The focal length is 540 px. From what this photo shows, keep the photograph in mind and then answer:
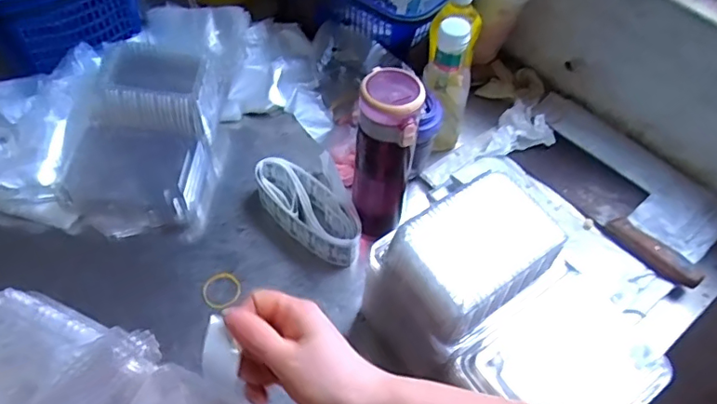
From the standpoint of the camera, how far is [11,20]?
724 mm

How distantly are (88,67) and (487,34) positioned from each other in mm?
610

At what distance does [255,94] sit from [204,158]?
135mm

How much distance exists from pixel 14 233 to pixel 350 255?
445 millimetres

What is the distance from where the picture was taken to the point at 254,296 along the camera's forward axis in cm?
38.1

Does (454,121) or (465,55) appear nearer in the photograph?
(465,55)

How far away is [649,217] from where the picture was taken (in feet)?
2.36

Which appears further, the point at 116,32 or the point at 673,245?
the point at 116,32

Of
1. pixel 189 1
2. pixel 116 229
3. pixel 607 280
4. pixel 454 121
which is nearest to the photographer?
pixel 607 280

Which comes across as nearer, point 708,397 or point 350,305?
point 350,305

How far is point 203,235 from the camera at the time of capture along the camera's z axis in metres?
0.70

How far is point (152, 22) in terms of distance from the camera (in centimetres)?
87.6

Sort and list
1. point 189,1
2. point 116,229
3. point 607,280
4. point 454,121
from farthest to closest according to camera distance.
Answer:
1. point 189,1
2. point 454,121
3. point 116,229
4. point 607,280

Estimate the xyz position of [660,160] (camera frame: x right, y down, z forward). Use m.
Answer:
(0.439, -0.060, 0.784)

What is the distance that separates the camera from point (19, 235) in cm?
71.0

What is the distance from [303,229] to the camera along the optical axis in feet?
2.19

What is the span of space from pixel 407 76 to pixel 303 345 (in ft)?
1.07

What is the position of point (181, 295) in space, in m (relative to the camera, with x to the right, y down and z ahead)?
(-0.211, 0.111, 0.644)

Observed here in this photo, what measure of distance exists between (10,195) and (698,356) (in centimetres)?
102.5

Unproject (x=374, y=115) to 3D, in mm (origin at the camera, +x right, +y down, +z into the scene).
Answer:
(16, -88, 554)

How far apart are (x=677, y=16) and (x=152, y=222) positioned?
2.396 feet

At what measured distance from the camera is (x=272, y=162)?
28.19 inches

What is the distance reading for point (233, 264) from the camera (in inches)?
26.56
